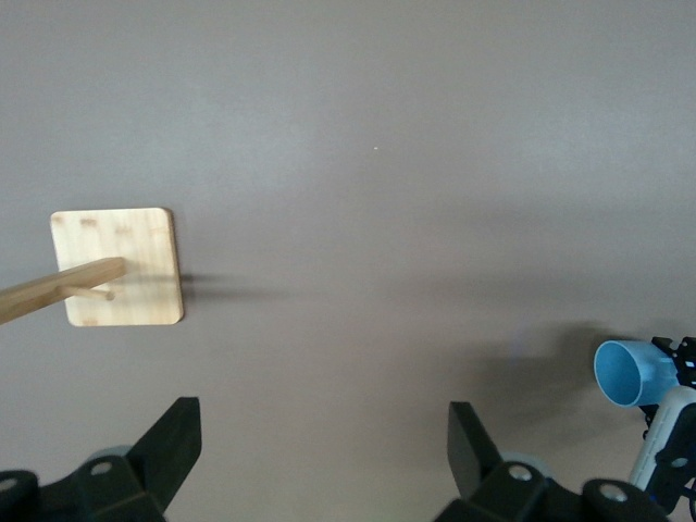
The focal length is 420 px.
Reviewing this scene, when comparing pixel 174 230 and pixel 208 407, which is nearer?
pixel 174 230

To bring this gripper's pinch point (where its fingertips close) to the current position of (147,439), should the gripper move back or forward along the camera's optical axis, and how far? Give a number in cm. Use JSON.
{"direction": "back", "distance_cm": 4.4}

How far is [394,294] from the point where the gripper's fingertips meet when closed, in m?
0.416

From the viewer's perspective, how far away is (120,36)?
51.8cm

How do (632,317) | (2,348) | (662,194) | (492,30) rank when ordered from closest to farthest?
(492,30) < (662,194) < (632,317) < (2,348)

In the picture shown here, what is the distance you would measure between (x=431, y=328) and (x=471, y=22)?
39.0 centimetres

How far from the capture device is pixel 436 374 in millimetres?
595

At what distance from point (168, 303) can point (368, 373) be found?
29.4 cm

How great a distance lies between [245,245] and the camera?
0.566 meters

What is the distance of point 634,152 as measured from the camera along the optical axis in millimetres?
526

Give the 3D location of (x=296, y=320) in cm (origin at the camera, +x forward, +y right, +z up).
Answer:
(58.6, -7.6, -7.6)

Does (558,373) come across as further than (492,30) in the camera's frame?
Yes

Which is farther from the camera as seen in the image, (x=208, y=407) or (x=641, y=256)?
(x=208, y=407)

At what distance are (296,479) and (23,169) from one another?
579 mm

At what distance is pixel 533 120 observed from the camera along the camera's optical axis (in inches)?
20.58

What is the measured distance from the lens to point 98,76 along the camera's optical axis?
0.528 metres

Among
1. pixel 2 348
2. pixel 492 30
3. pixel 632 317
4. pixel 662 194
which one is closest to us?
pixel 492 30

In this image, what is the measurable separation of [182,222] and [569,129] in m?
0.513

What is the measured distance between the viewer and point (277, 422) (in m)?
0.619

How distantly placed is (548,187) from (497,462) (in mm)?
499

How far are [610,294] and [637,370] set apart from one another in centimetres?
10.2

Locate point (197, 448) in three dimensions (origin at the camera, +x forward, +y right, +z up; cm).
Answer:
(14.9, -5.5, -6.5)

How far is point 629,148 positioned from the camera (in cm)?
52.6

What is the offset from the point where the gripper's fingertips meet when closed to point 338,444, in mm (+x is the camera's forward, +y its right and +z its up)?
(459, -8, -202)

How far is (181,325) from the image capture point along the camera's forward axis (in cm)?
59.3

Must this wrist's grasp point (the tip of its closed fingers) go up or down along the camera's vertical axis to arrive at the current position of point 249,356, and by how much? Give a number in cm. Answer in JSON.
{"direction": "down", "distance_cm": 6.6}

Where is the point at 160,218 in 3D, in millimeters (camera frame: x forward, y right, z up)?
(553, -252, 63)
